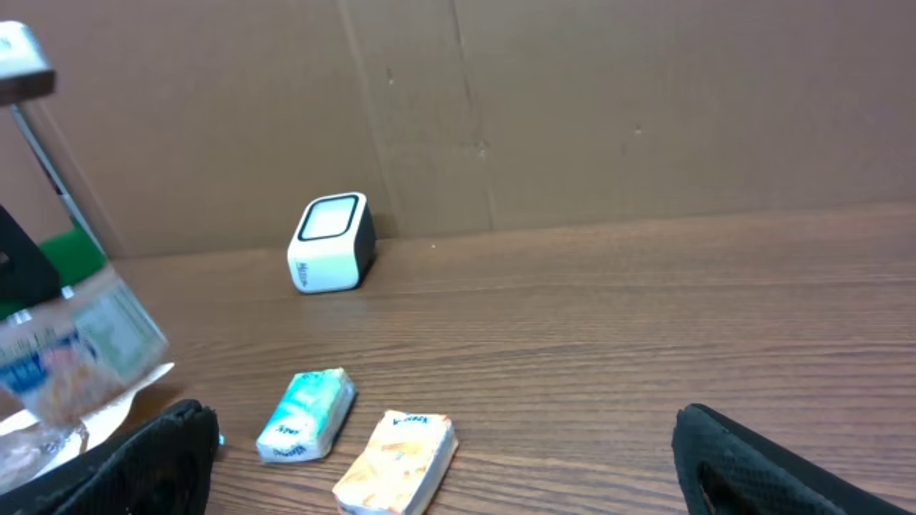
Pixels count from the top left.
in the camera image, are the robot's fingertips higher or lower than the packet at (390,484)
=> higher
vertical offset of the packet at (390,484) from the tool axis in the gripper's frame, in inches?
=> down by 6.6
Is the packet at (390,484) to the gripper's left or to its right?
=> left
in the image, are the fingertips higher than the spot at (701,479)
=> yes
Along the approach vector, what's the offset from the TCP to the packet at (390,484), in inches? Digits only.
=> 4.8
